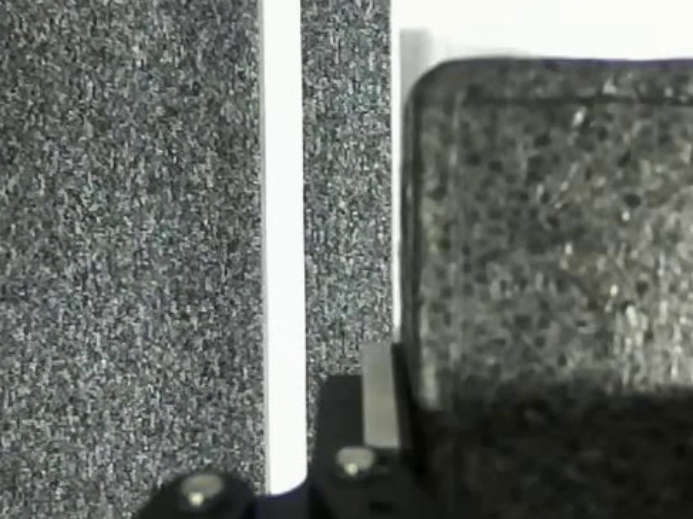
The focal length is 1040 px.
Question: Is it the spot at pixel 276,34 or the black whiteboard eraser at 585,216 that's closer to the camera?
Answer: The black whiteboard eraser at 585,216.

Question: Tell me if the spot at pixel 688,371 is nearer to the camera than 3.2 inches. (yes/no)
Answer: No.

Question: Give me the depth of the spot at pixel 443,332.
Answer: 5.8 inches.

Question: I need the actual distance from the black whiteboard eraser at 585,216 to the spot at pixel 443,332, not the on-screen one.
Answer: 1.0 inches.

Question: what depth is the spot at pixel 552,159 at
Answer: 5.8 inches.

Question: how much further back is the spot at pixel 585,27 compared to the spot at pixel 658,263
Answer: 1.7 inches.

